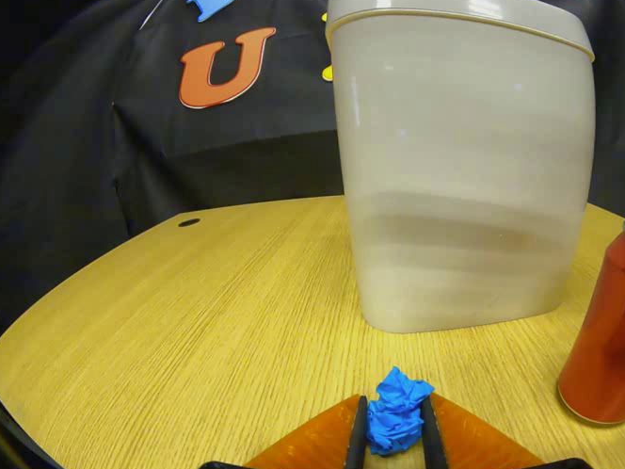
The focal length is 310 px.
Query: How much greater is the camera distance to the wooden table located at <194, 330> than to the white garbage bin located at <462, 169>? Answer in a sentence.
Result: The depth gap between the white garbage bin located at <462, 169> and the farther wooden table located at <194, 330> is 0.090 meters.
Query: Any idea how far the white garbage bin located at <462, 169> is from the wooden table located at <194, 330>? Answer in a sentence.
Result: The white garbage bin located at <462, 169> and the wooden table located at <194, 330> sit about 0.250 meters from each other.
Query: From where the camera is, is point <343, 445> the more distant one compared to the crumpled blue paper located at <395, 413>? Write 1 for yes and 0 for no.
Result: 0
